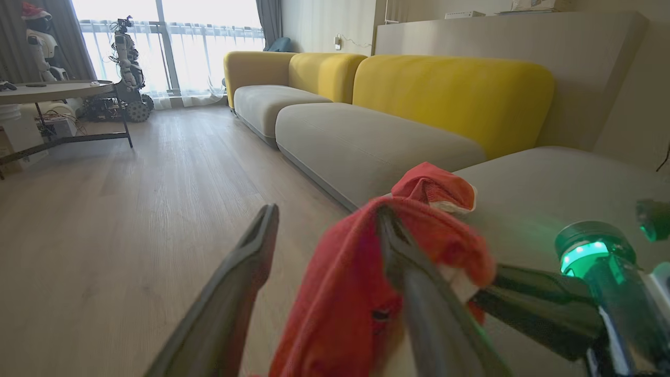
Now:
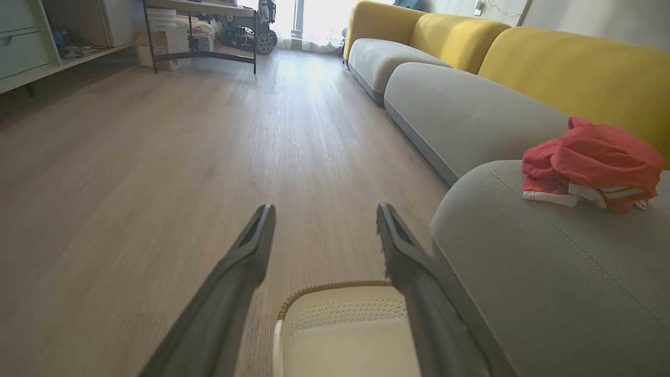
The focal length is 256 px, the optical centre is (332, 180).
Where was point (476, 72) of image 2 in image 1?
[350, 100]
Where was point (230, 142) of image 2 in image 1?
[109, 243]
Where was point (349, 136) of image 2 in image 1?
[251, 192]
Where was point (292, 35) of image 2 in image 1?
[169, 95]
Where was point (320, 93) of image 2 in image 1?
[212, 152]
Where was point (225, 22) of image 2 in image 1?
[84, 96]
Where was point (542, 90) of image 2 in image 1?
[404, 107]
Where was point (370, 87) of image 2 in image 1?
[261, 133]
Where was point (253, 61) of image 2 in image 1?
[126, 134]
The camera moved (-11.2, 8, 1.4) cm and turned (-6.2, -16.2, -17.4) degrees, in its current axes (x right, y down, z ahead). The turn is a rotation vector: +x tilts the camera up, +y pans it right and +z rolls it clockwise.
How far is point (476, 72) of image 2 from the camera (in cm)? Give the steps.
In image 1: (350, 100)
Lens distortion: small
With the camera's turn undone = (350, 100) rotated by (6.2, 16.2, 17.4) degrees = (459, 83)
Parallax in x = 459 - 476 = -17 px
Pixels from centre = 459 - 332 = 127 px
Depth = (focal length · move right - pixels from centre · move ahead) / parallax = (256 · (-11.2) - 127 · 1.4) / (-17) = (-2867.2 - 177.8) / (-17) = -3045 / (-17) = 179.1 cm
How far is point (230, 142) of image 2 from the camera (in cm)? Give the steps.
In image 1: (109, 243)
Lens distortion: too large to triangulate
Estimated depth ≈ 115.8 cm
